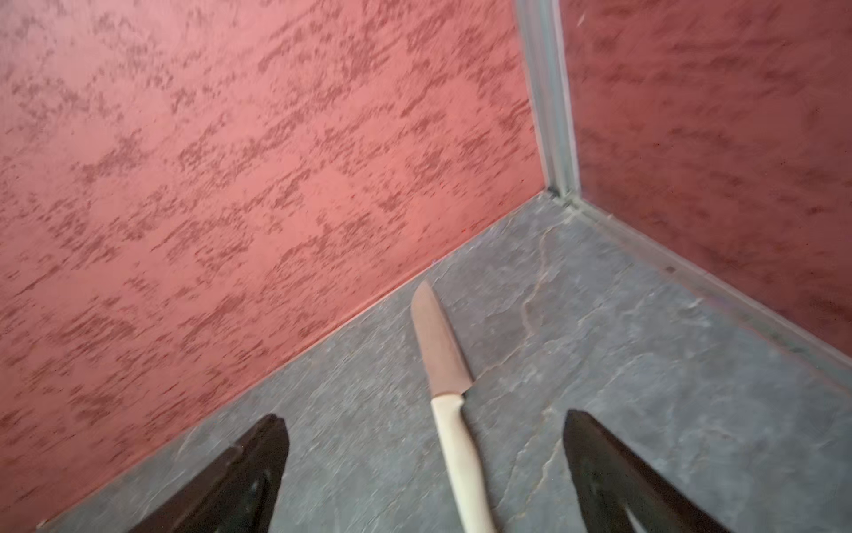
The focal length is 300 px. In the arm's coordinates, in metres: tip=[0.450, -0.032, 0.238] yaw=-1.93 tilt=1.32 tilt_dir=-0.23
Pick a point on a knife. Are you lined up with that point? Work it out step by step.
Knife: pixel (451, 380)
Where the gripper would land if lowered straight down: below the picture
Gap right in the picture ≈ -0.073 m
Gap up in the picture ≈ 0.134 m
Picture right, in the arm's axes = (cos(yaw), sin(yaw)) = (cos(-1.93), sin(-1.93)) = (-0.352, -0.936)
Picture up, in the arm's axes = (-sin(yaw), cos(yaw)) = (0.936, -0.352)
Move = gap right * picture right + gap up * picture up = -0.073 * (-0.352, -0.936) + 0.134 * (0.936, -0.352) = (0.151, 0.021) m
Goal = tip + move = (0.450, -0.032) + (0.151, 0.021) = (0.601, -0.011) m
Length of the move = sqrt(0.151^2 + 0.021^2) = 0.152 m
Lined up (within 0.02 m)? 0.152 >= 0.02, so no
